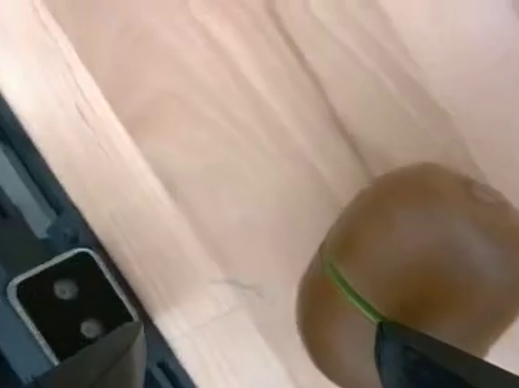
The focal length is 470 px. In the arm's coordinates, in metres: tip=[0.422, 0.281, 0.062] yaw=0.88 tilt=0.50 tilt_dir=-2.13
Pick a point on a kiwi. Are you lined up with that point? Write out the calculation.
Kiwi: at (421, 279)
Spot straight below the gripper: (292, 300)
Error right in the image ≈ 0.031 m
Error up in the image ≈ 0.014 m
Image right, in the arm's axes = (cos(yaw), sin(yaw)) = (cos(0.88), sin(0.88)) = (0.637, 0.771)
Image up, in the arm's axes = (-sin(yaw), cos(yaw)) = (-0.771, 0.637)
Move = error right · image right + error up · image up = 0.031 · (0.637, 0.771) + 0.014 · (-0.771, 0.637) = (0.009, 0.033) m
New position = tip + move = (0.422, 0.281) + (0.009, 0.033) = (0.431, 0.314) m
Length of the move = √(0.009² + 0.033²) = 0.034 m
Lined up (within 0.02 m)? 0.034 ≥ 0.02, so no
